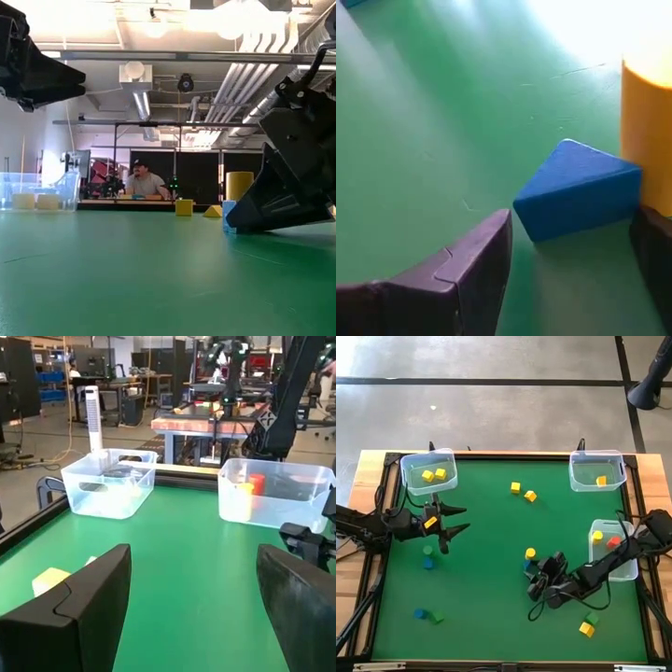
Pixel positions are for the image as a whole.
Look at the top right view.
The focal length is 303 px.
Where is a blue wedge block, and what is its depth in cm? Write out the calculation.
Location: (575, 191)
Endpoints: (514, 200), (640, 167)
Size in the image = √((640 - 514)² + (200 - 167)²) = 130 px
Real size ≈ 4.1 cm
Depth = focal length × real size / size in the image = 303 × 4.1 / 130 = 9.6 cm
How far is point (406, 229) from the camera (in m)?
0.127
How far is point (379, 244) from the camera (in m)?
0.125
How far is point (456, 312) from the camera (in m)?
0.058
